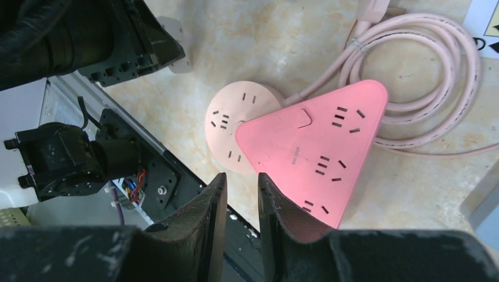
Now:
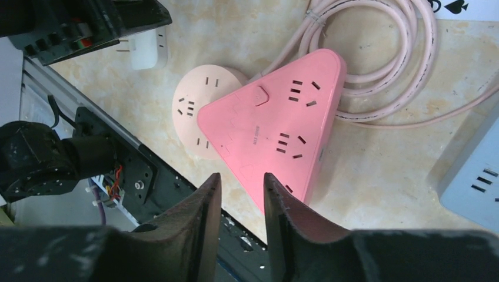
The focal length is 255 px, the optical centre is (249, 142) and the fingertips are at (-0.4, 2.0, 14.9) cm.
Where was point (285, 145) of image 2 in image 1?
[324, 168]
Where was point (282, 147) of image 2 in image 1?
[321, 169]
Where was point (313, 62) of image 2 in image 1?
[360, 92]
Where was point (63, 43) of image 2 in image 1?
[132, 69]
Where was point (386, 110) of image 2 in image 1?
[423, 139]
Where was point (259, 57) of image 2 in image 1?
[296, 77]
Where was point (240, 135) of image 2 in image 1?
[278, 154]
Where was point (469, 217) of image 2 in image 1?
out of view
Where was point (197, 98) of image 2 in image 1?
[232, 112]
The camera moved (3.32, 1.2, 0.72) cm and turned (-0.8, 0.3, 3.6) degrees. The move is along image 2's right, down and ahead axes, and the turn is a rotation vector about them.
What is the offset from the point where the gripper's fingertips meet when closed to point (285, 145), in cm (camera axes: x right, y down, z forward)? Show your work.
In image 1: (324, 168)
Lens distortion: small
Without the rotation = (324, 168) rotated by (0.8, -0.3, -3.6) degrees = (324, 160)
Shift in x = 324 − 285 = 39 px
Pixels from centre = 324 − 249 = 75 px
Depth = (focal length × move right − pixels from centre × move ahead) / shift = (255 × 3.32 − 75 × 0.72) / 39 = (846.6 − 54) / 39 = 792.6 / 39 = 20.3 cm
Right of the camera = (x − centre x) × depth / focal length = (285 − 249) × 20.3 / 255 = 2.9 cm
Down from the camera = (y − centre y) × depth / focal length = (145 − 142) × 20.3 / 255 = 0.2 cm
Offset = (right, down, depth) − fingertips = (2.9, 0.2, 20.3) − (-0.4, 2.0, 14.9) = (3.3, -1.8, 5.4) cm
Is that point where the fingertips would close? no
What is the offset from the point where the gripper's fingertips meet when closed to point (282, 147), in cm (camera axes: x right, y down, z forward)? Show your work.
In image 1: (321, 169)
Lens distortion: small
Without the rotation = (321, 169) rotated by (0.8, -0.3, -3.6) degrees = (321, 161)
Shift in x = 321 − 282 = 39 px
Pixels from centre = 321 − 249 = 72 px
Depth = (focal length × move right − pixels from centre × move ahead) / shift = (255 × 3.32 − 72 × 0.72) / 39 = (846.6 − 51.84) / 39 = 794.76 / 39 = 20.4 cm
Right of the camera = (x − centre x) × depth / focal length = (282 − 249) × 20.4 / 255 = 2.6 cm
Down from the camera = (y − centre y) × depth / focal length = (147 − 142) × 20.4 / 255 = 0.4 cm
Offset = (right, down, depth) − fingertips = (2.6, 0.4, 20.4) − (-0.4, 2.0, 14.9) = (3.0, -1.6, 5.5) cm
Is that point where the fingertips would close? no
